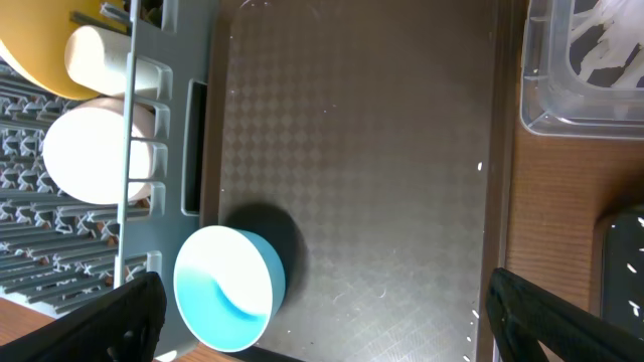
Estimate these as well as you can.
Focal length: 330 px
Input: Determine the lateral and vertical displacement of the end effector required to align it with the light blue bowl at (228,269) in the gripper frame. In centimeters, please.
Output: You'd move 10.2cm left and 17.2cm down.
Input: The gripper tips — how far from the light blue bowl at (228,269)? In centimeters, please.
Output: About 29.4cm straight-line.
